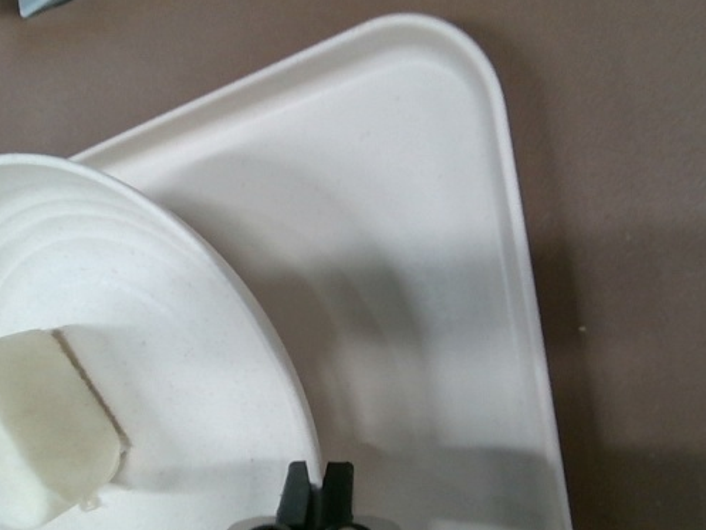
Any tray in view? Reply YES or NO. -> YES
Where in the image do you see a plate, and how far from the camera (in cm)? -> column 68, row 233, 18.5 centimetres
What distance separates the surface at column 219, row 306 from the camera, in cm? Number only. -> 17.0
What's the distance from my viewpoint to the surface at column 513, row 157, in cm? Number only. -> 14.7
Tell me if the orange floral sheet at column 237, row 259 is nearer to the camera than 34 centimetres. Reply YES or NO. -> Not in view
